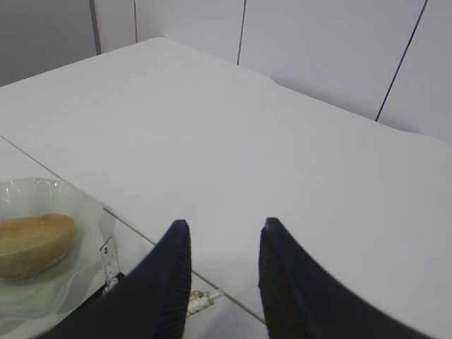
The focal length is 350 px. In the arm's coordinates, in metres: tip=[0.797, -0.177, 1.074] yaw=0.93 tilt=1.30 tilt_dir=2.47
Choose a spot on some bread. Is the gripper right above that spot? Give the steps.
Bread: pixel (33, 241)
Where the gripper would land: below the picture
Offset right in the picture ≈ -0.183 m
Offset up in the picture ≈ 0.169 m
Picture right, in the arm's axes = (cos(yaw), sin(yaw)) = (cos(0.93), sin(0.93)) = (0.598, 0.802)
Picture up, in the arm's axes = (-sin(yaw), cos(yaw)) = (-0.802, 0.598)
Move = offset right × picture right + offset up × picture up = -0.183 × (0.598, 0.802) + 0.169 × (-0.802, 0.598) = (-0.245, -0.046) m
New position = tip + move = (0.797, -0.177) + (-0.245, -0.046) = (0.552, -0.223) m
Distance to move = √((-0.245)² + (-0.046)²) = 0.249 m
Lined up (within 0.02 m)? 0.249 ≥ 0.02, so no
